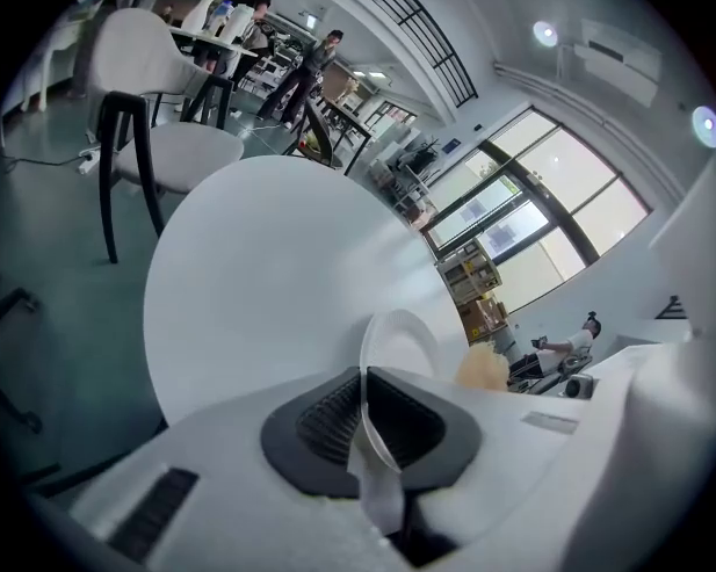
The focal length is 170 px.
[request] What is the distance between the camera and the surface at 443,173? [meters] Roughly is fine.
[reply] roughly 3.61 m
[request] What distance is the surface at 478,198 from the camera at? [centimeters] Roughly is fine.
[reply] roughly 327 cm
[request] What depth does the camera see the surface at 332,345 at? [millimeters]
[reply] roughly 117 mm
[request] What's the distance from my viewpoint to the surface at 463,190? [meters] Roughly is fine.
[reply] roughly 3.42 m
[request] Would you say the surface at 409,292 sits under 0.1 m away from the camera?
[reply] no
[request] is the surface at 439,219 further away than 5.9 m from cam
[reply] no
